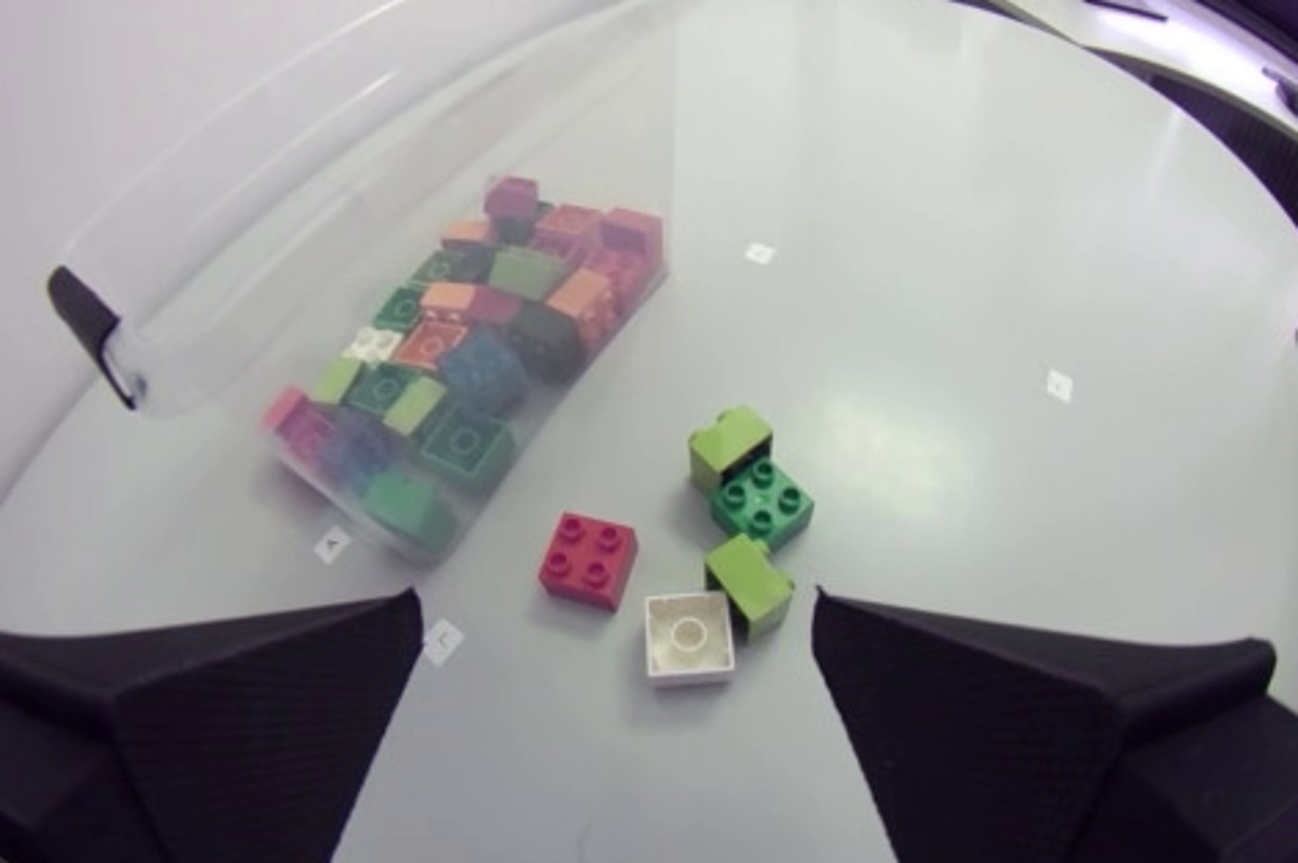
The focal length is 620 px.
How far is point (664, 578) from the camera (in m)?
0.259
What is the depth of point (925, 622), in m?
0.071
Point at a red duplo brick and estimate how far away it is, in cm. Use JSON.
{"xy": [589, 562], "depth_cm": 24.4}
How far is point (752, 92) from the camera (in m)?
0.492
